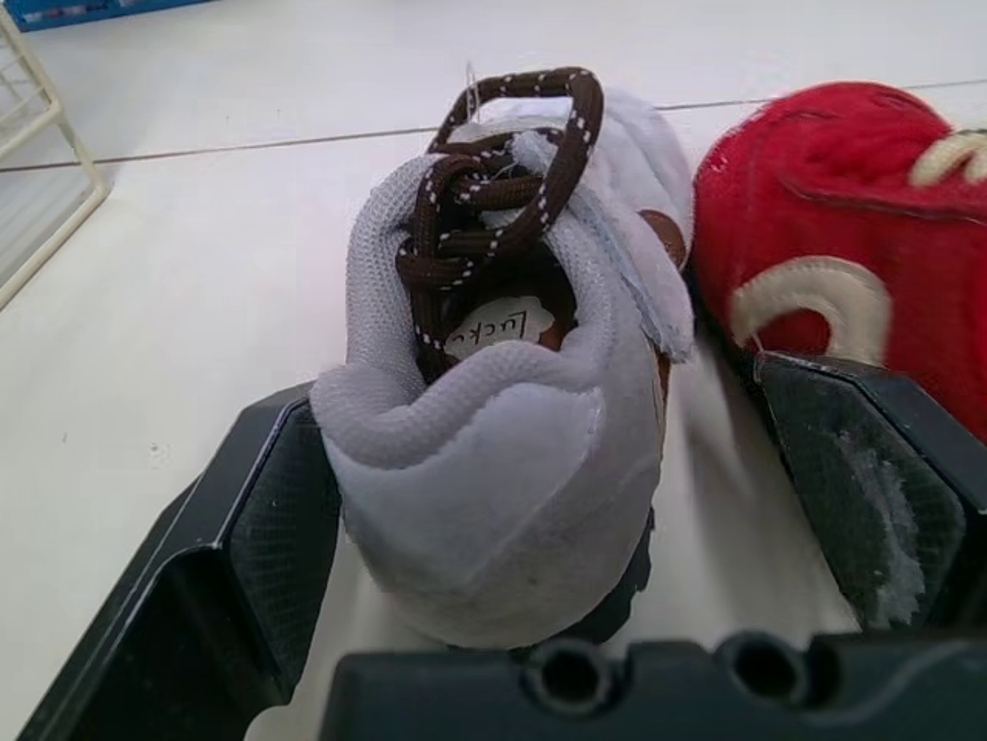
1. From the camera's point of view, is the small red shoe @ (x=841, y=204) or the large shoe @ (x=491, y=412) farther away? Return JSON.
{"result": "small red shoe"}
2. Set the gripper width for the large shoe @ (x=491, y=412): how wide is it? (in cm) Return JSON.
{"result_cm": 4.4}
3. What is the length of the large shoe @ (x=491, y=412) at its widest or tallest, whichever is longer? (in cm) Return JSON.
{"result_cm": 8.5}
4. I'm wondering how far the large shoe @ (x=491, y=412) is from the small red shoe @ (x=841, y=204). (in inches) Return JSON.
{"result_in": 3.1}
